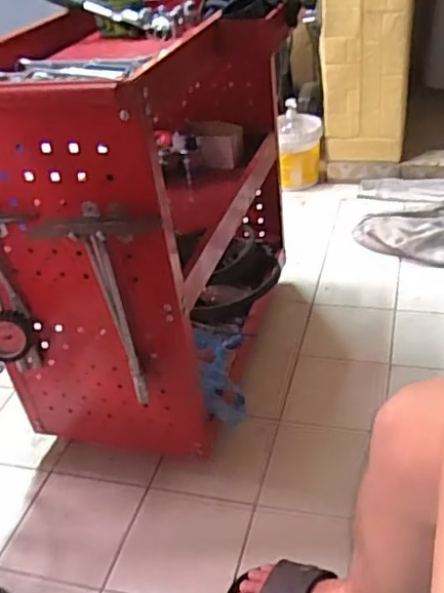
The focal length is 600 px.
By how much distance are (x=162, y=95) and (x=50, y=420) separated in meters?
0.696

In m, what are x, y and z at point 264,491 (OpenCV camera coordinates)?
(0.073, 0.337, 1.028)

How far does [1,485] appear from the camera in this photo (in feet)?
3.696

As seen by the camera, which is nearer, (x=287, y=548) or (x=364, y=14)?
(x=287, y=548)

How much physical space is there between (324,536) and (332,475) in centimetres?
12.1

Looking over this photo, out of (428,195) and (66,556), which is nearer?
(66,556)

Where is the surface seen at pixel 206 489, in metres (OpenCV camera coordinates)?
(-0.026, 0.335, 1.033)

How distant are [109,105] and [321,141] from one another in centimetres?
139.5

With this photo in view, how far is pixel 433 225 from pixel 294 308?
20.47 inches

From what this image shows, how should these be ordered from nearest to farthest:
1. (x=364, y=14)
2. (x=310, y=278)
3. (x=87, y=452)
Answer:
(x=87, y=452) → (x=364, y=14) → (x=310, y=278)

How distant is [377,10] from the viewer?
1.696 m

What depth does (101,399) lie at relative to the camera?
1018 mm

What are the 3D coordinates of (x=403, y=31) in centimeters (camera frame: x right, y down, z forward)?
(52.2, -76.0, 174.3)

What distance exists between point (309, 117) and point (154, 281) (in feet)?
4.123

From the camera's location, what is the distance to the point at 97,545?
0.983 m

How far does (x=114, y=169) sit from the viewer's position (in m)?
0.792

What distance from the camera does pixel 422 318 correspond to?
137.7 centimetres

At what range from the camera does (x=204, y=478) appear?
3.434ft

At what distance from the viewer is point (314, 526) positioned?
984mm

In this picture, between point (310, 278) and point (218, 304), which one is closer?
point (218, 304)

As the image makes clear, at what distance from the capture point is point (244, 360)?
47.35 inches

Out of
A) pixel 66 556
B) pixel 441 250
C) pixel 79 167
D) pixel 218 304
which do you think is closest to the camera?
pixel 79 167

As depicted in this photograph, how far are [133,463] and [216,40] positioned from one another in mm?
727
